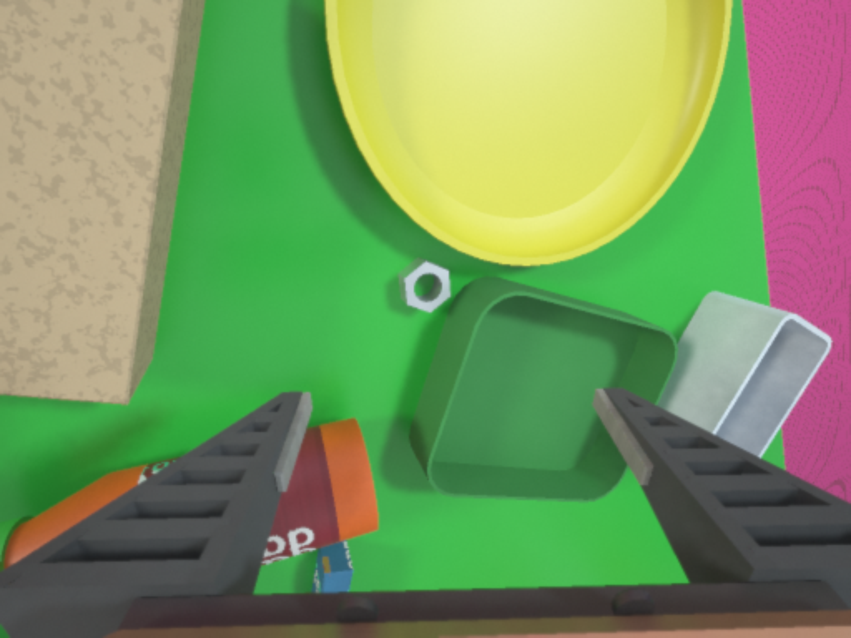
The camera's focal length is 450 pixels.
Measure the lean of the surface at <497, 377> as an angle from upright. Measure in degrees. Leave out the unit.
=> 90
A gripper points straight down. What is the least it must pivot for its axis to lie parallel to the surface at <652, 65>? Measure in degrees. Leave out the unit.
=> 90
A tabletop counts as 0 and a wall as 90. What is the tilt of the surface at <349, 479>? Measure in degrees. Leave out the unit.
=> 36
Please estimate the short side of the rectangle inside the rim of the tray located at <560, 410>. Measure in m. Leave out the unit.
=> 0.097
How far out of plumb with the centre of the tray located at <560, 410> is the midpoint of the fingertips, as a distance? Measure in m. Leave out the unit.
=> 0.100
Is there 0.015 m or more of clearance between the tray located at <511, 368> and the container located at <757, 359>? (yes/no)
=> Yes
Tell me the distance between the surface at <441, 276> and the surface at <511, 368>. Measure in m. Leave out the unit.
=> 0.067
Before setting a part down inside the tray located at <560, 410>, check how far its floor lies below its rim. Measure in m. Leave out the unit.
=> 0.025
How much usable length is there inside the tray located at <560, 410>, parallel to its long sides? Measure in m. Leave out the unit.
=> 0.115
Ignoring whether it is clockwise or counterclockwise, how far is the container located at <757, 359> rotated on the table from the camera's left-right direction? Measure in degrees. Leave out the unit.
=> 63
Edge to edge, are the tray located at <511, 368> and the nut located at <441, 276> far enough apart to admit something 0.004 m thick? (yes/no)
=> Yes
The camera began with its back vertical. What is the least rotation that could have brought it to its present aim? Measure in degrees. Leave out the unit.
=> 63
